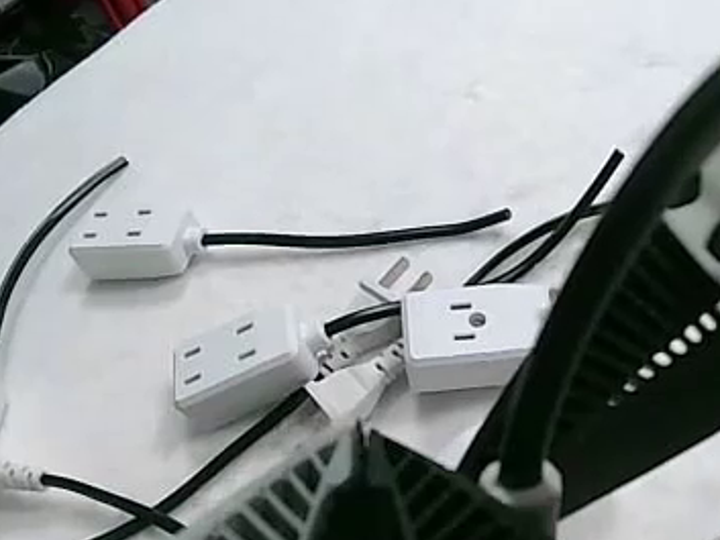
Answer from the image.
Scanning the photo from the right edge inward, does the white connector block at (468, 337) show up earlier than the plug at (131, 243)?
Answer:
yes
Treating the picture as a map oriented with south at the top, which is further south: the plug or the white connector block at (468, 337)?
Answer:
the plug
From the camera's view, a person staring at the white connector block at (468, 337) hears 'look at the plug'. Which way do they turn, right or left?
Answer:
left
